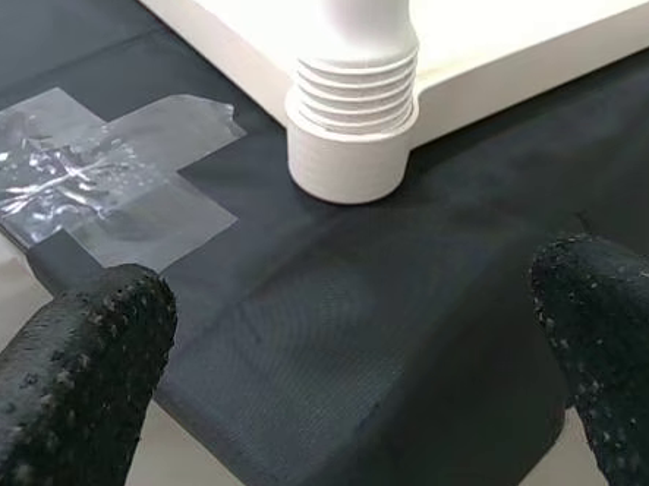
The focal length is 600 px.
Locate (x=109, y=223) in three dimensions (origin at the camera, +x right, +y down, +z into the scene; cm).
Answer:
(-8.5, -0.8, 23.2)

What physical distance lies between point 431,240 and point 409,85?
0.205 ft

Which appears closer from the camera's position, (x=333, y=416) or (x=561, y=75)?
(x=333, y=416)

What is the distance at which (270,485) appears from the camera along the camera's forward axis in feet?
0.559

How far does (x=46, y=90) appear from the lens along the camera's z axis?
0.299m

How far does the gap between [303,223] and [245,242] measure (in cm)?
2.5

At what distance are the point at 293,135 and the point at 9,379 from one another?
194mm

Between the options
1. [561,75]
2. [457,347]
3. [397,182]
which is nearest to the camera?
[457,347]

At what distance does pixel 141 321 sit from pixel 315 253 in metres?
0.139

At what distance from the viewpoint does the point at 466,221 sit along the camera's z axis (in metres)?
0.236

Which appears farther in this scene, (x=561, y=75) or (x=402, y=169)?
(x=561, y=75)

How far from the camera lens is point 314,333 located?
19.7 cm

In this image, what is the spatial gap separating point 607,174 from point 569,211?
0.041m

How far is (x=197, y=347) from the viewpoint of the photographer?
0.194m

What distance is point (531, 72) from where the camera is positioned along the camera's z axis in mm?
291

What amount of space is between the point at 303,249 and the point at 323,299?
25mm

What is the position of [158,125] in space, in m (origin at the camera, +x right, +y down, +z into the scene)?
(-0.078, -0.055, 0.279)

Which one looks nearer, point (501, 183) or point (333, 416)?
point (333, 416)

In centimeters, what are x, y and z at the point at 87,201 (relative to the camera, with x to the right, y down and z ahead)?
(-9.7, -1.7, 24.1)

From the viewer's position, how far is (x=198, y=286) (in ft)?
0.692

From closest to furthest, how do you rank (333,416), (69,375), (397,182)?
(69,375)
(333,416)
(397,182)

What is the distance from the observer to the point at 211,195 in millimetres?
246

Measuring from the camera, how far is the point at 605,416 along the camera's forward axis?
0.082m
